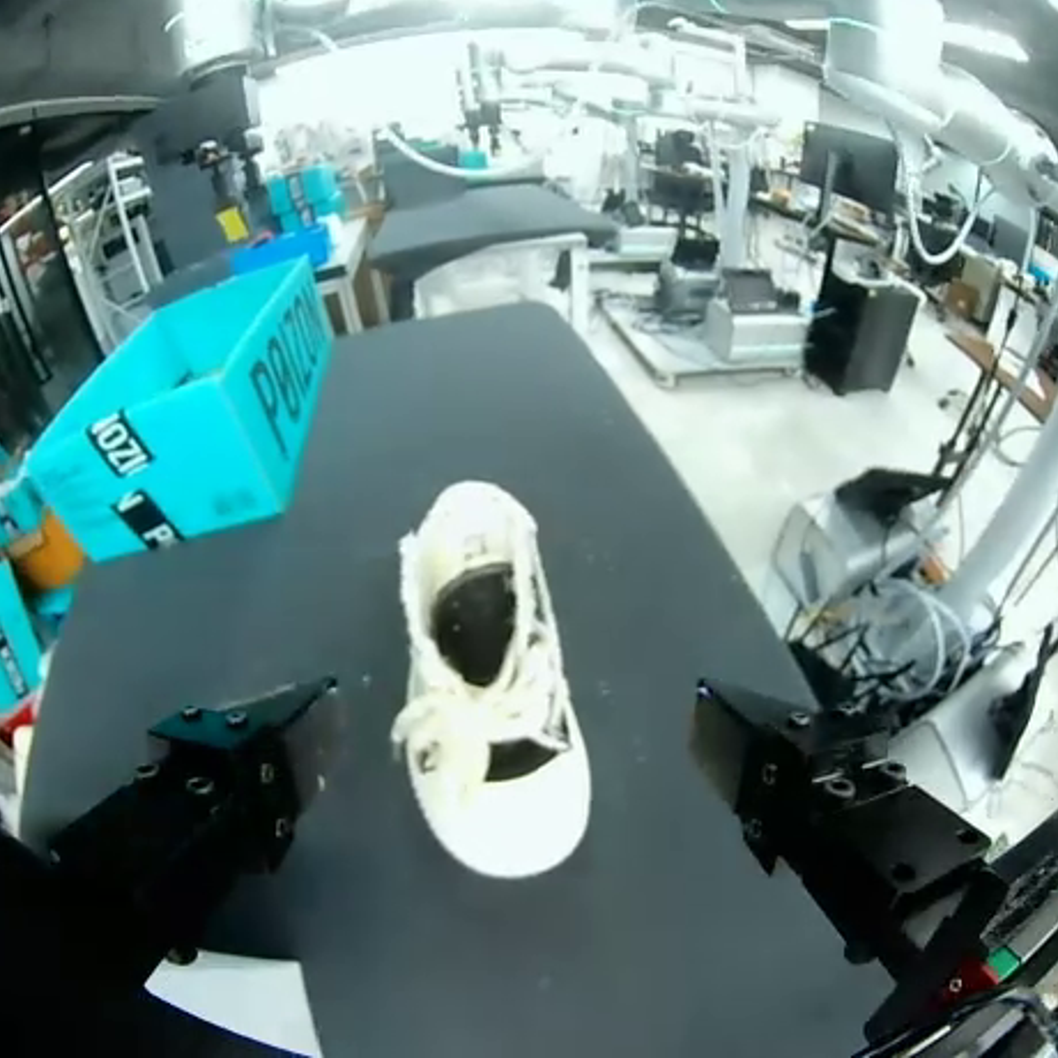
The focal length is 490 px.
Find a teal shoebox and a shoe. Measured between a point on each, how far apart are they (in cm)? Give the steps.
Teal shoebox: at (175, 447), depth ≈ 34.8 cm
Shoe: at (488, 734), depth ≈ 21.7 cm
Gap in the image plane ≈ 32.8 cm
Depth gap = 34.8 − 21.7 = 13.1 cm
Total distance = √(gap in the image plane² + depth gap²) = √(32.8² + 13.1²) = 35.3 cm
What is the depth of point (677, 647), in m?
0.32
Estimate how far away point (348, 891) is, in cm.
20.9
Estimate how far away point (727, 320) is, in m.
1.75
